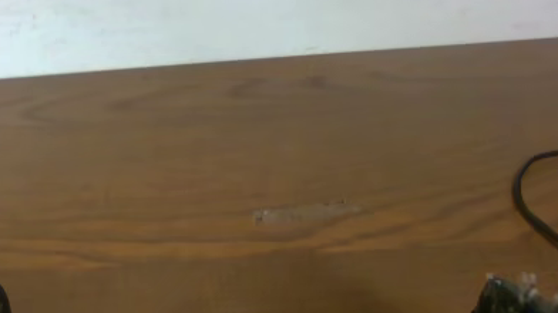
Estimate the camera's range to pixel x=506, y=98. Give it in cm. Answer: ~52.0 centimetres
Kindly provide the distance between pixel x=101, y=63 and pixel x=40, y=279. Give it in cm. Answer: ~36.6 centimetres
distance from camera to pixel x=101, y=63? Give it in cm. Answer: ~60.1 centimetres
